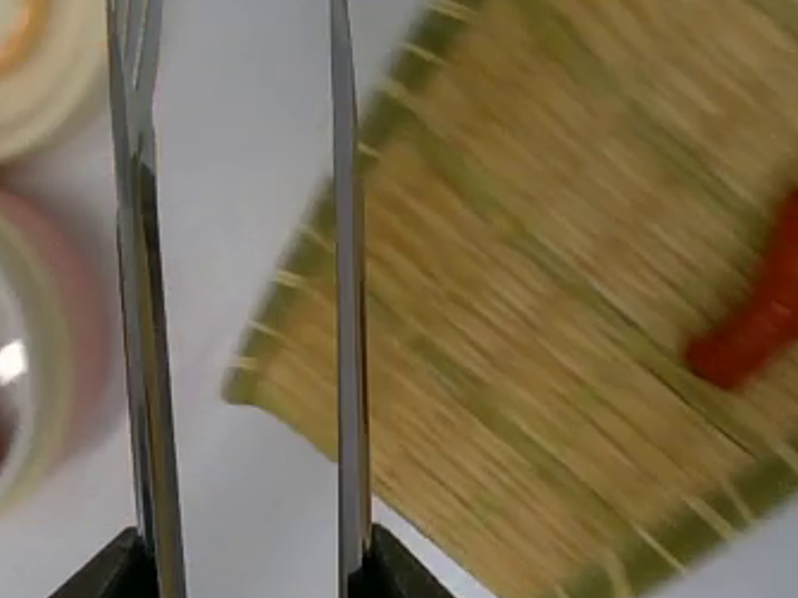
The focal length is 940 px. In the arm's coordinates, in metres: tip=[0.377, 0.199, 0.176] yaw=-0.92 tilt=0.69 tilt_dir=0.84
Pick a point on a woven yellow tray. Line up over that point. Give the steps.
Woven yellow tray: at (701, 22)
Where the gripper would land: (329, 394)
Offset right in the image ≈ 0.099 m
Offset up in the image ≈ 0.105 m
Image right, in the arm's axes = (cos(yaw), sin(yaw)) = (cos(-0.92), sin(-0.92)) = (0.606, -0.796)
Image up, in the arm's axes = (-sin(yaw), cos(yaw)) = (0.796, 0.606)
Move = offset right × image right + offset up × image up = 0.099 × (0.606, -0.796) + 0.105 × (0.796, 0.606) = (0.144, -0.015) m
Goal = tip + move = (0.377, 0.199) + (0.144, -0.015) = (0.521, 0.184) m
Distance to move = √(0.144² + (-0.015)²) = 0.145 m
Lined up to begin with (within 0.02 m)? 0.145 ≥ 0.02, so no
